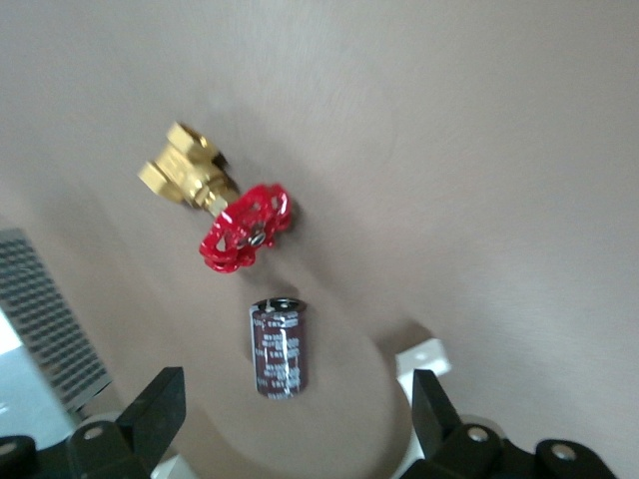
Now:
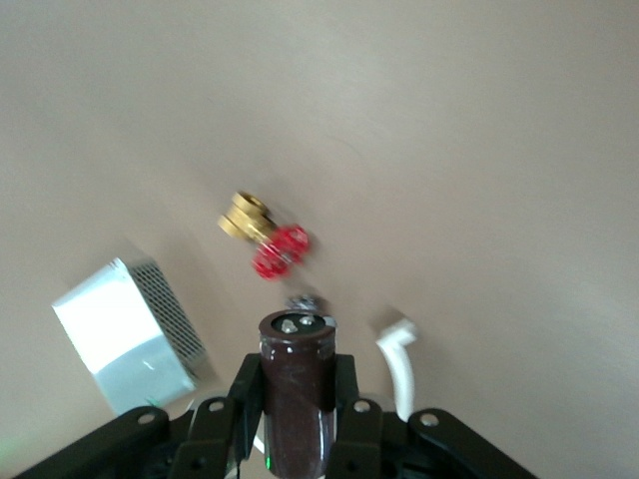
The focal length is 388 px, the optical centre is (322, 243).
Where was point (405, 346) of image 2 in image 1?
hidden
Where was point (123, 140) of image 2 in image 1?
out of view
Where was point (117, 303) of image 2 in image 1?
out of view
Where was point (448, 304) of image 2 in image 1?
[498, 319]
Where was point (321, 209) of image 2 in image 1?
[315, 161]
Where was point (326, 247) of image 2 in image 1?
[318, 224]
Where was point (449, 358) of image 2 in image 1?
[490, 397]
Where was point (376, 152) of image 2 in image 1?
[412, 74]
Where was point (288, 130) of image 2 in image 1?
[267, 24]
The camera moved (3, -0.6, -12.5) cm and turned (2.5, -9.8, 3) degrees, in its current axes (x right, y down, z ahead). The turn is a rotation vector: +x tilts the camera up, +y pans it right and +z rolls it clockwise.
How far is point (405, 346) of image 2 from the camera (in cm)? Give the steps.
In image 1: hidden, so can't triangulate
Depth by eye ~ 32.5 cm
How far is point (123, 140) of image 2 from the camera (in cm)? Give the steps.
In image 1: out of view, so can't triangulate
Depth by eye ~ 36.7 cm
